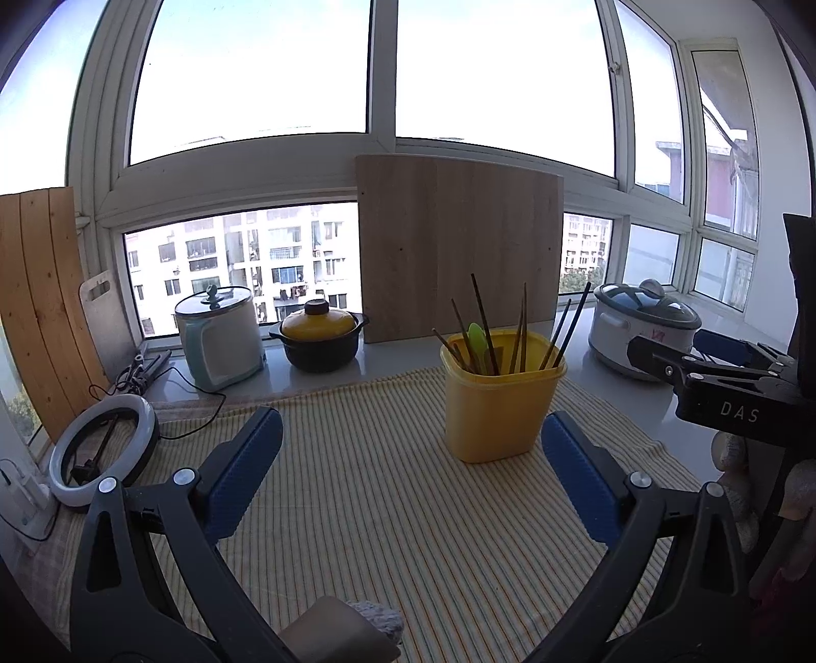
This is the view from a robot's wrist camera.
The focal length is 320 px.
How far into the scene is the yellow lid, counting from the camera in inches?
approximately 22.4 in
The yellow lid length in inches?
approximately 5.6 in
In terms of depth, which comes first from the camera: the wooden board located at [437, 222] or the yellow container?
the yellow container
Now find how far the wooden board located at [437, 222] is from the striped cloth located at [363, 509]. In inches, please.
approximately 22.6 in
